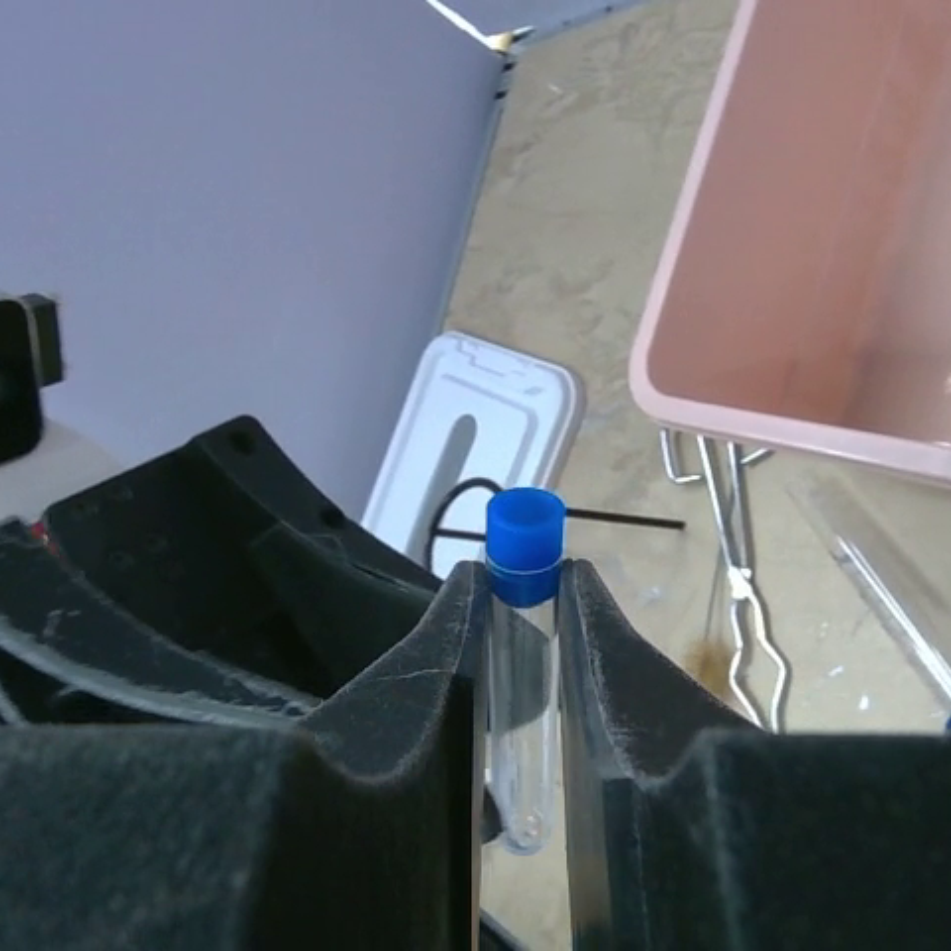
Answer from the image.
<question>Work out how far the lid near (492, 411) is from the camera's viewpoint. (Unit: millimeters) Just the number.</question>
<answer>693</answer>
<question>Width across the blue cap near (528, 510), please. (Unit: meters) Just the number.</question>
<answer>0.012</answer>
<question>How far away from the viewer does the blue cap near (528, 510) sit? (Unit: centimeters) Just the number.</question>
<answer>13.7</answer>
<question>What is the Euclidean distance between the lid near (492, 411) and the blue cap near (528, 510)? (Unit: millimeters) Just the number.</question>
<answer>562</answer>
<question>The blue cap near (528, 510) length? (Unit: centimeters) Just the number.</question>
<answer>1.9</answer>
